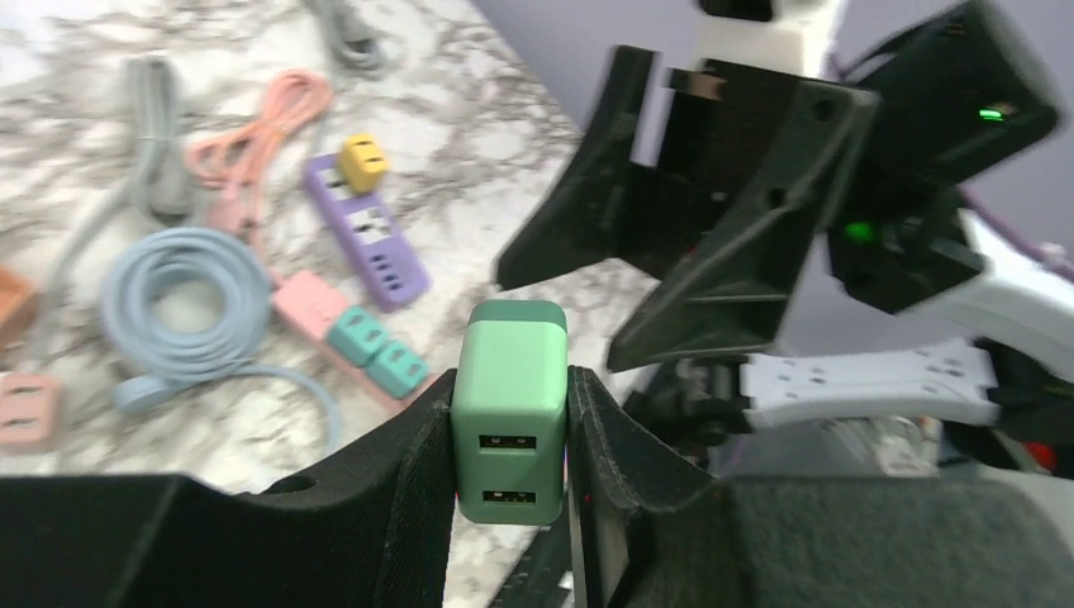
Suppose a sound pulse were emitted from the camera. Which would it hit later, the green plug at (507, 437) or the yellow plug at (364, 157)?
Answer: The yellow plug.
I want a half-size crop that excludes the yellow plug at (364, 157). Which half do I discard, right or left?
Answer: Left.
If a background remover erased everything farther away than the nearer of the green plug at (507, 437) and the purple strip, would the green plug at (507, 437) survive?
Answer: Yes.
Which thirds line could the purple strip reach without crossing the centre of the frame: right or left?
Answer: Left.
